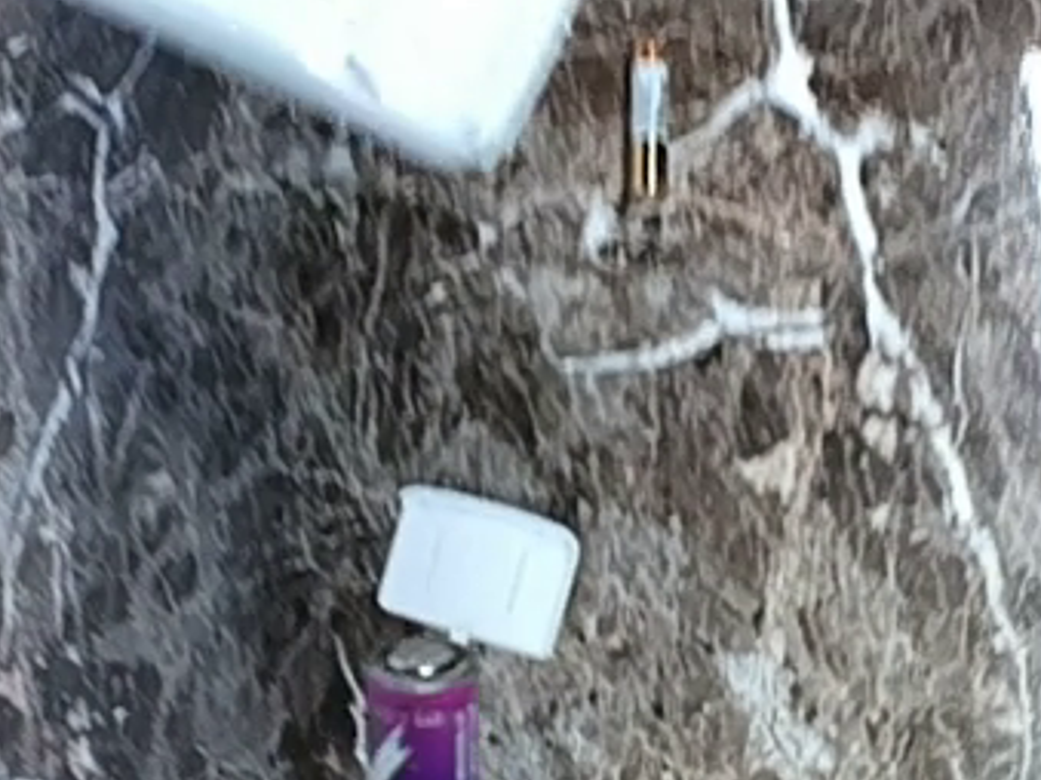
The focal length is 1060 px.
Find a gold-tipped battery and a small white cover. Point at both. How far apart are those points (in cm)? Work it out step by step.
Gold-tipped battery: at (646, 179), depth ≈ 27.2 cm
Small white cover: at (480, 569), depth ≈ 26.8 cm
Difference across the image ≈ 11.1 cm
Depth difference = 27.2 - 26.8 = 0.4 cm
Straight-line distance = sqrt(difference across the image^2 + depth difference^2) = sqrt(11.1^2 + 0.4^2) = 11.1 cm
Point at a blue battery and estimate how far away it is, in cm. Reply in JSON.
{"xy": [419, 692], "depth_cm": 8.6}
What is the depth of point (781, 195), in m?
0.27
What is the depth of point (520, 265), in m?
0.29
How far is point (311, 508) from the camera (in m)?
0.29
